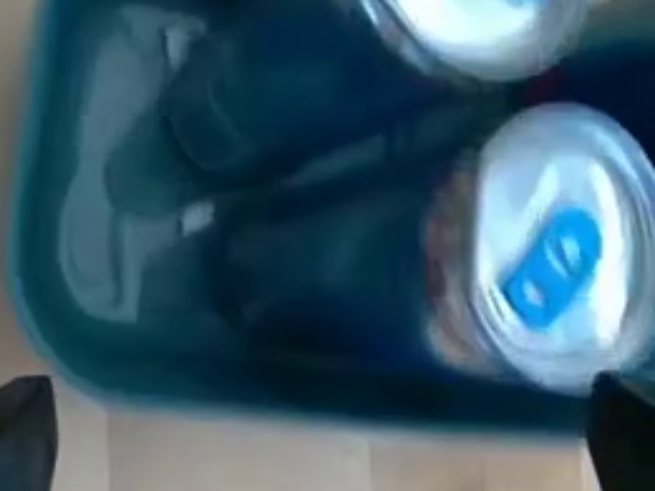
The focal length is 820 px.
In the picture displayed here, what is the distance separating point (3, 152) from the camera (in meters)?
0.25

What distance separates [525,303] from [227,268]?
127mm

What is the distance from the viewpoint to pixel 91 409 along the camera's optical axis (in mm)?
256

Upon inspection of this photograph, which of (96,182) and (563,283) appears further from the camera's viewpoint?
(96,182)

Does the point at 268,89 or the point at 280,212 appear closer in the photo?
the point at 268,89

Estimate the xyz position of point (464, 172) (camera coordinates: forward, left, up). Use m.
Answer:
(0.162, -0.026, 0.014)

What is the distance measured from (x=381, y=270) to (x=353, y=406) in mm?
48

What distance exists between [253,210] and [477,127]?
0.338 ft

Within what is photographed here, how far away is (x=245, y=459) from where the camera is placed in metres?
0.28

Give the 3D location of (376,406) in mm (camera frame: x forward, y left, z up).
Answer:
(219, -13, -43)

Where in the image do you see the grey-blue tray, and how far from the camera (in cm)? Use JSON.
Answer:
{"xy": [112, 212], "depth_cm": 26.0}

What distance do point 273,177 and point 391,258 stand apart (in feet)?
0.27

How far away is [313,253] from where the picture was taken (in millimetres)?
216

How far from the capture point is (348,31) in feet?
0.54

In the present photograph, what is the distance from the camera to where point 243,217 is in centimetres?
26.3

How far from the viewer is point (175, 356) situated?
25.9cm

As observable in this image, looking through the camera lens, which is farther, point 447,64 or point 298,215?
point 298,215

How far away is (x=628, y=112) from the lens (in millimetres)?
208
